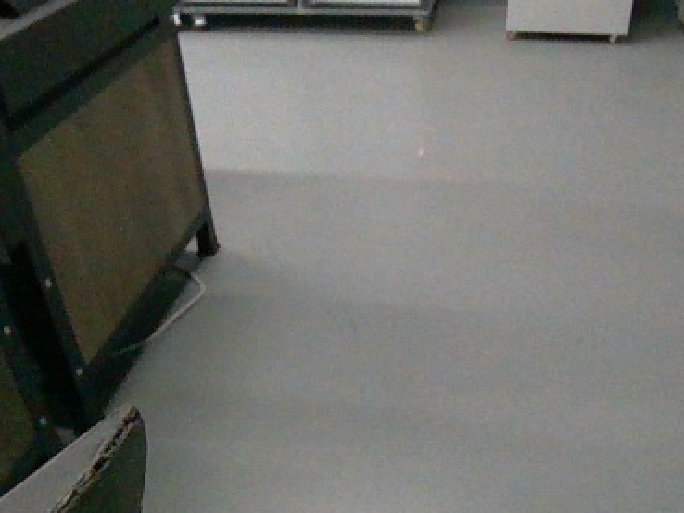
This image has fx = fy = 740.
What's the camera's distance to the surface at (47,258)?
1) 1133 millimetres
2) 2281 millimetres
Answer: 1
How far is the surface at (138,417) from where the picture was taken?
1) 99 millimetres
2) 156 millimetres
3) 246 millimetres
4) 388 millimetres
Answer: 1
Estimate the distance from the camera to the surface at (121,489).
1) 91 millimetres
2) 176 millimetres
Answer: 1
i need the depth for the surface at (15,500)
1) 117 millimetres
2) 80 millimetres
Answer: 2
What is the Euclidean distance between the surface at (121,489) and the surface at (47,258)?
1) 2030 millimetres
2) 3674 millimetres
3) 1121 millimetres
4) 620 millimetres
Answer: 3
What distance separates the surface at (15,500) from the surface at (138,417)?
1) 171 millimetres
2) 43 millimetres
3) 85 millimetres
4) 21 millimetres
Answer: 4
